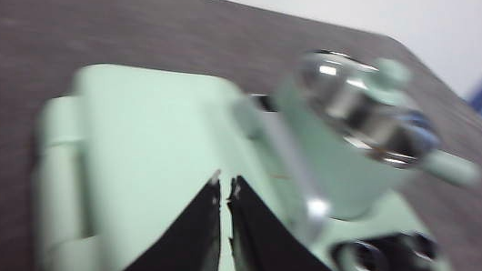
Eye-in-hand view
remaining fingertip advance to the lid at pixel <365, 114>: 25.5 cm
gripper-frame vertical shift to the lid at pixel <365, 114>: 8.7 cm down
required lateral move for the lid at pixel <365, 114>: right
